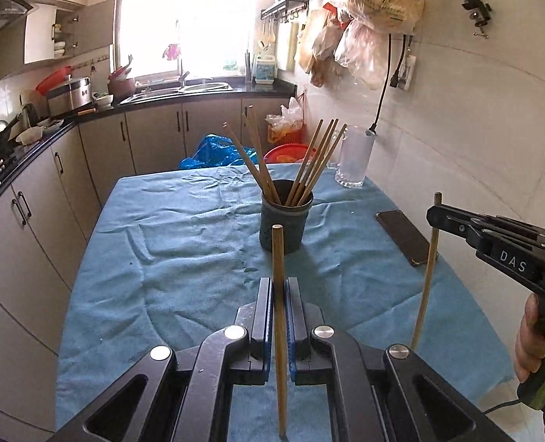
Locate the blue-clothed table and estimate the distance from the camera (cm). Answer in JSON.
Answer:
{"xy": [163, 275], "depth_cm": 34.9}

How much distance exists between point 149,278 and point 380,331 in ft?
1.175

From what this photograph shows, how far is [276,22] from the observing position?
1.359 m

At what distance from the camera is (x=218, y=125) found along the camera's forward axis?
1407 millimetres

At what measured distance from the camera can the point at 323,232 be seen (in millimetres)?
464

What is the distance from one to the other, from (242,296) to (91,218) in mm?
1571

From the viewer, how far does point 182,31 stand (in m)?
1.378

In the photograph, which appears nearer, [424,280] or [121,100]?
[424,280]

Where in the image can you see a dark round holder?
(285,221)

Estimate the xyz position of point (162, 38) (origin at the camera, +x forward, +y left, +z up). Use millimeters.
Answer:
(1375, 899, 1469)

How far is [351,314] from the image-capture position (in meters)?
0.322

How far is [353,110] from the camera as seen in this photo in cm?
87.2

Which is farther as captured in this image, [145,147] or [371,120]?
[145,147]

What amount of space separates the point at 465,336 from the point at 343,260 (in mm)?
269

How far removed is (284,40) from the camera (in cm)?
133.8

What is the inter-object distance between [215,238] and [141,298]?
0.567 ft

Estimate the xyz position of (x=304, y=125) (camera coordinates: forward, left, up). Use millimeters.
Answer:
(1342, -184, 566)

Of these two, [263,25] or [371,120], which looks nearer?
[371,120]

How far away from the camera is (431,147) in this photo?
0.547 meters
